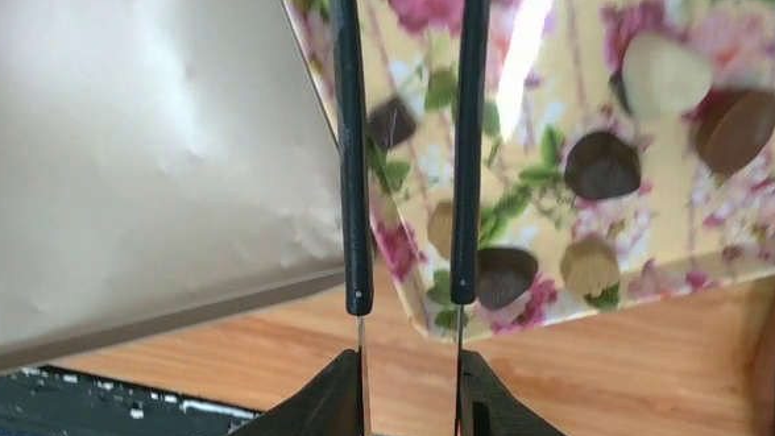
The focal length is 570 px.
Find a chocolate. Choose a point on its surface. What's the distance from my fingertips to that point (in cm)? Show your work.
Where the fingertips would meet: pixel (410, 363), depth ≈ 14.9 cm
Chocolate: pixel (604, 161), depth ≈ 23.6 cm
Ahead = object depth − fingertip depth = 23.6 − 14.9 = 8.7 cm
Right of the fingertips ≈ 7.7 cm
Down from the fingertips ≈ -7.3 cm
Distance = √(ahead² + right² + down²) = √(8.7² + 7.7² + (-7.3)²) = 13.7 cm
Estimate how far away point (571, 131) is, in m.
0.243
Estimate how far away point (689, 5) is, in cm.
21.6
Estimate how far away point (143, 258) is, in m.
0.283
